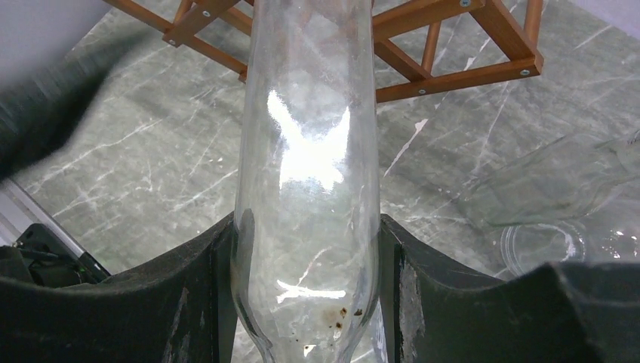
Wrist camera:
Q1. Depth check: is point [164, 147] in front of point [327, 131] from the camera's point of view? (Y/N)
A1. N

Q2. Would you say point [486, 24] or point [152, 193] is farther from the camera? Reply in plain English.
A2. Out of point [486, 24] and point [152, 193], the one further from the camera is point [152, 193].

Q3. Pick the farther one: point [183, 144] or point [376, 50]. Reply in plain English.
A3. Of the two, point [183, 144] and point [376, 50], the farther is point [183, 144].

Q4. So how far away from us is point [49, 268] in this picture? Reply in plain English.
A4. Point [49, 268] is at a depth of 15.8 inches.

